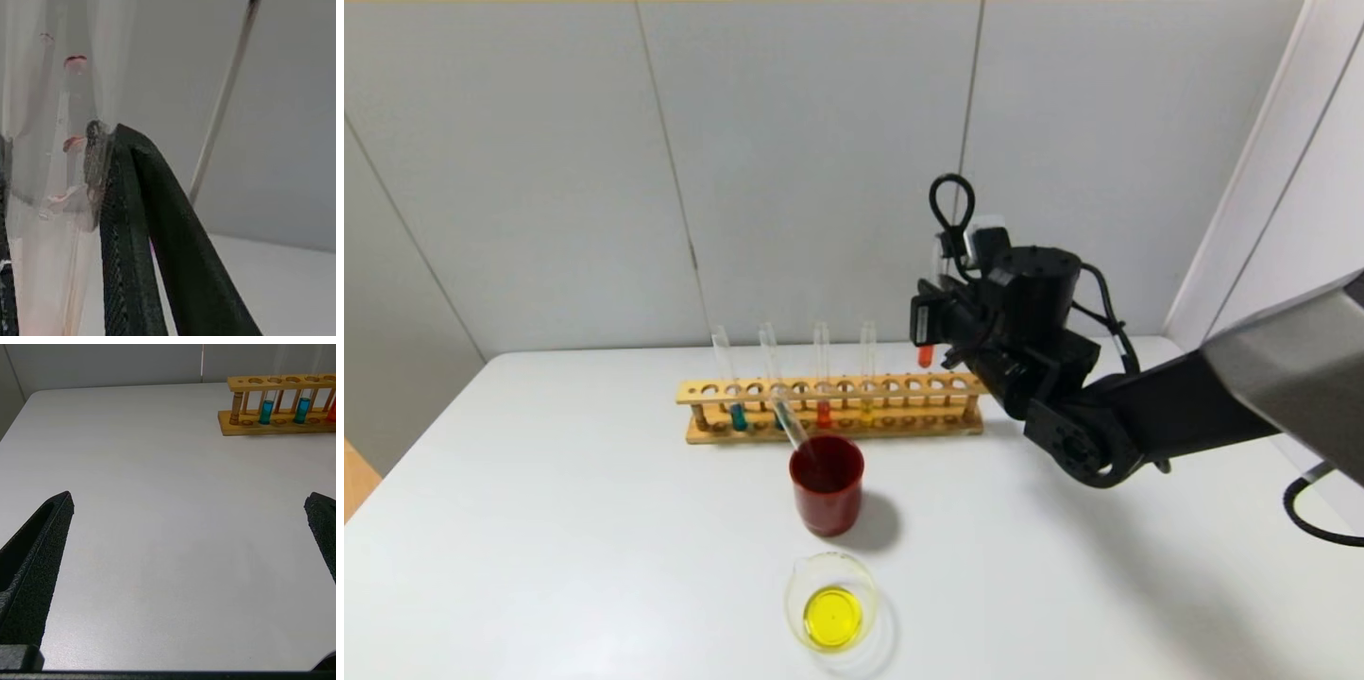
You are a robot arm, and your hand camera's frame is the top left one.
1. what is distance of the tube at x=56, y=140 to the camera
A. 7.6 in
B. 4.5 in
B. 4.5 in
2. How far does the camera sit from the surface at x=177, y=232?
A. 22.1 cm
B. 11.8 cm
B. 11.8 cm
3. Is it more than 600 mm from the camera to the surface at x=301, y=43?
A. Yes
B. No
B. No
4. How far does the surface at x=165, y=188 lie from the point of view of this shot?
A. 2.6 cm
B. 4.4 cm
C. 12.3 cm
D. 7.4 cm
C. 12.3 cm
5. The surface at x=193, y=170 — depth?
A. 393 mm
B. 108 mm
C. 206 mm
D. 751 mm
A. 393 mm
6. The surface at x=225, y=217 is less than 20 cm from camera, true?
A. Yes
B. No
B. No
